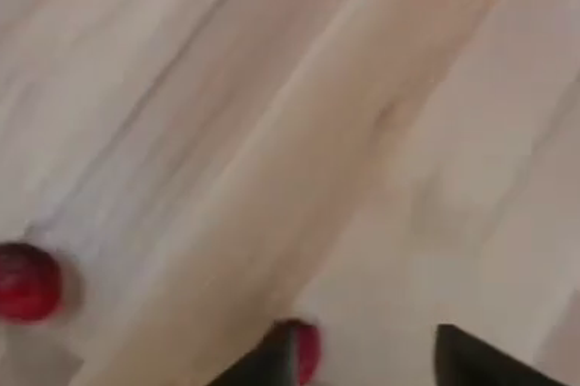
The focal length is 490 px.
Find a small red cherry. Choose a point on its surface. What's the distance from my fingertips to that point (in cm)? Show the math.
Where the fingertips would meet: pixel (362, 349), depth ≈ 11.0 cm
Small red cherry: pixel (19, 271), depth ≈ 13.3 cm
Forward = object depth - fingertip depth = 13.3 - 11.0 = 2.3 cm
Right of the fingertips ≈ -9.1 cm
Down from the fingertips ≈ -1.7 cm
Total distance = √(forward² + right² + down²) = √(2.3² + (-9.1)² + (-1.7)²) = 9.5 cm
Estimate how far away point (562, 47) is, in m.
0.191
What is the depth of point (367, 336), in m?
0.169
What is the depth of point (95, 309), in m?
0.151
